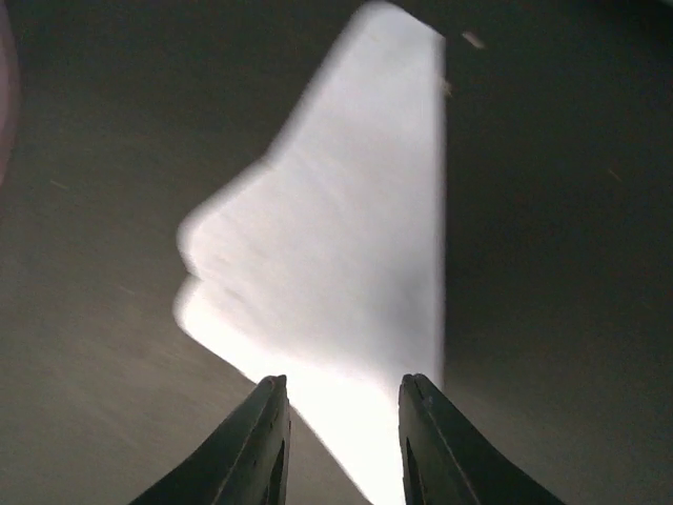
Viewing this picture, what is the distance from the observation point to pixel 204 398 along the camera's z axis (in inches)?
5.81

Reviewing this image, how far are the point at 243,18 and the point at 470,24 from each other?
0.08 meters

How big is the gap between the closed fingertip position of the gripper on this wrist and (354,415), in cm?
5.5

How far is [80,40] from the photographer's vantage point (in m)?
0.14

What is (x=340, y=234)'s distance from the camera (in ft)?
0.46

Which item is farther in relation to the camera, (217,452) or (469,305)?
(469,305)

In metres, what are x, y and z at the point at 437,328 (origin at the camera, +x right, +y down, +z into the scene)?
(0.036, 0.026, 0.141)

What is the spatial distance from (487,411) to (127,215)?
0.471 feet

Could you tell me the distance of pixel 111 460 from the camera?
5.94 inches

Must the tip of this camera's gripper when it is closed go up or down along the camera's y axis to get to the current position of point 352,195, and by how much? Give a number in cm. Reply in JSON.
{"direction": "up", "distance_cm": 5.3}

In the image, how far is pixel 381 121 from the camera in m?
0.14

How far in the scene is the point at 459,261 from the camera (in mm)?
139

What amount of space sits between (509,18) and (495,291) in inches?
3.56

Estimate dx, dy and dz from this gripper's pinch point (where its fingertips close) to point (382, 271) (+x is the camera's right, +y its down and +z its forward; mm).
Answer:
(14, -27, 46)

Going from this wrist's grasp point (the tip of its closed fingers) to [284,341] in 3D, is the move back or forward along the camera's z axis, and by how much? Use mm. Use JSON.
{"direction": "forward", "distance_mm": 49}

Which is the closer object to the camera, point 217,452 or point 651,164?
point 217,452

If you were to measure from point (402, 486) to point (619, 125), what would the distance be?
0.471ft

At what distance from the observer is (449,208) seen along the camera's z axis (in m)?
0.14

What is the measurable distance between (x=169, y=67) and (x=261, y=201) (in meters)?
0.06

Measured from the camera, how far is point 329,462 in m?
0.15

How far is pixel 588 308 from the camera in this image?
0.14 m

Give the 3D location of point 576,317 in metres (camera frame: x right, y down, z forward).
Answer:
(0.083, 0.021, 0.138)

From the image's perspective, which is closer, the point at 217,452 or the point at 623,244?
the point at 217,452

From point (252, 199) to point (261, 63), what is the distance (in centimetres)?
4.6

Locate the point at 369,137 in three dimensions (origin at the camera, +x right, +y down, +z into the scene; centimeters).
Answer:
(1.3, -3.9, 13.9)
